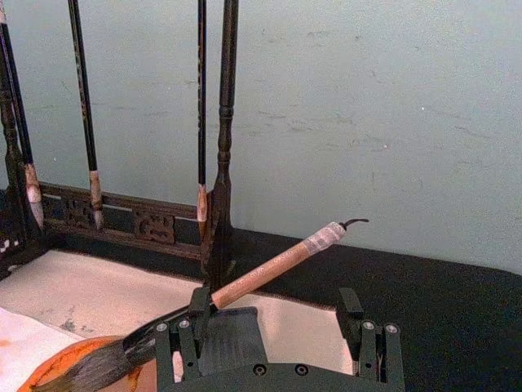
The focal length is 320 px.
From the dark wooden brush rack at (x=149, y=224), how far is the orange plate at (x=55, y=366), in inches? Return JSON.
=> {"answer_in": 5.9}
